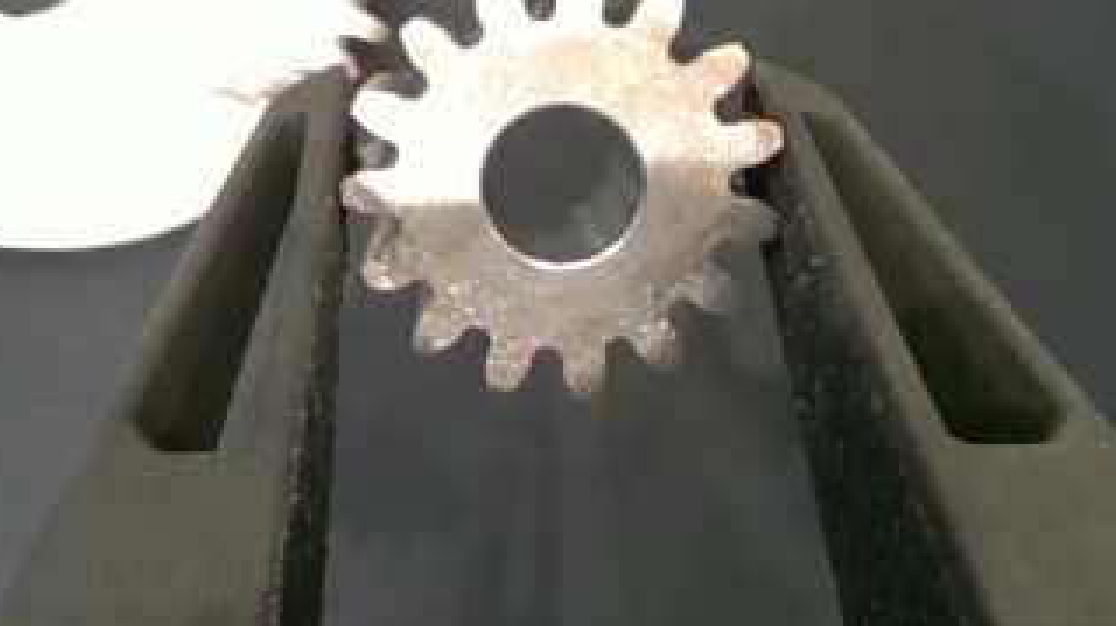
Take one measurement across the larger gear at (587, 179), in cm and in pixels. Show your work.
Actual size ≈ 3.4 cm
Endpoints: (397, 157), (758, 200)
Size in pixels = √((758 − 397)² + (200 − 157)²) = 364 px
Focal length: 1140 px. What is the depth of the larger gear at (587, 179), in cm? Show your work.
Distance from the camera = focal length × actual size / size in pixels = 1140 × 3.4 / 364 = 10.6 cm
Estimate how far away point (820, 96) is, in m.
0.110
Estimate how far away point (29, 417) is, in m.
0.223
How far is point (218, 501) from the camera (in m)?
0.071
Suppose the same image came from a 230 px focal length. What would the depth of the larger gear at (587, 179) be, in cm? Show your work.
Distance from the camera = focal length × actual size / size in pixels = 230 × 3.4 / 364 = 2.1 cm
